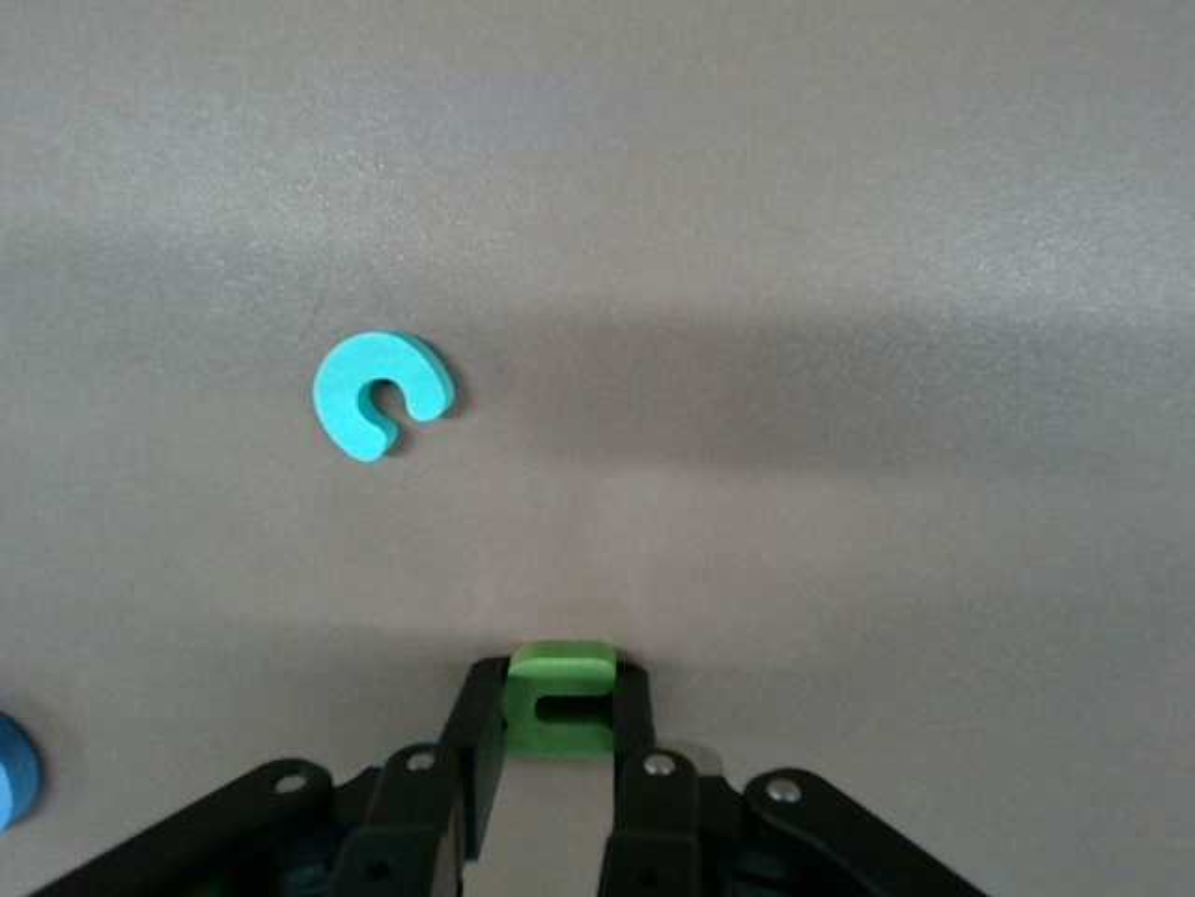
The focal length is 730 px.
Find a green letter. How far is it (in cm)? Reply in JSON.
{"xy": [561, 696], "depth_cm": 15.5}
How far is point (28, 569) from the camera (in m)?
0.154
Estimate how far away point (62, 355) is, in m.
0.144
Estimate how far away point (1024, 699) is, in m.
0.156
